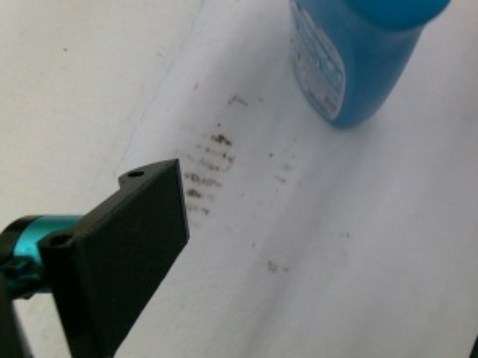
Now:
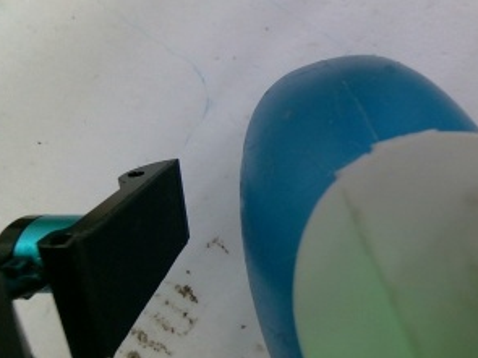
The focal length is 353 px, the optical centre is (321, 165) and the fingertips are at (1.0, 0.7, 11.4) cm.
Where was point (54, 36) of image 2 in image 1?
out of view
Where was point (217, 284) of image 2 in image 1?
[244, 129]
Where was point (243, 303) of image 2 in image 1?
[268, 139]
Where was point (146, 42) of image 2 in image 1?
out of view
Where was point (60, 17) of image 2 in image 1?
out of view
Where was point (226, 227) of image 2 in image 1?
[241, 87]
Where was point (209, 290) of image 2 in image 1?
[239, 134]
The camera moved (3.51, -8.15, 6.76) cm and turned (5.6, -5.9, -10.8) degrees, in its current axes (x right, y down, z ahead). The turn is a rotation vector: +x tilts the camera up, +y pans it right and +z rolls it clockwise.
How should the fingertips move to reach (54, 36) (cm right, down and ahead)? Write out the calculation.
In image 1: out of view, so can't triangulate
Estimated depth ≈ 24.7 cm
Right of the camera ≈ -18.9 cm
Down from the camera ≈ -9.1 cm
Offset = (right, down, depth) − fingertips = (-18.9, -9.1, 24.7) − (1.0, 0.7, 11.4) = (-19.9, -9.8, 13.3) cm
Is that point where the fingertips would close? no
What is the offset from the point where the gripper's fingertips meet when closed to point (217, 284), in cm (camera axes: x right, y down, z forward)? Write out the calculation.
In image 1: (244, 129)
Lens distortion: small
Corrected for the turn = (244, 129) rotated by (-5.6, 5.9, 10.8) degrees = (286, 154)
Parallax in y = 154 − 284 = -130 px
Pixels from centre = 154 − 165 = -11 px
Depth = (focal length × move down − pixels from centre × move ahead) ÷ parallax = (353 × (-8.15) − (-11) × 6.76) ÷ (-130) = (-2876.95 − (-74.36)) ÷ (-130) = -2802.59 ÷ (-130) = 21.6 cm
Right of the camera = (x − centre x) × depth ÷ focal length = (217 − 321) × 21.6 ÷ 353 = -6.4 cm
Down from the camera = (y − centre y) × depth ÷ focal length = (284 − 165) × 21.6 ÷ 353 = 7.3 cm
Offset = (right, down, depth) − fingertips = (-6.4, 7.3, 21.6) − (1.0, 0.7, 11.4) = (-7.4, 6.6, 10.2) cm
Is that point where the fingertips would close? no
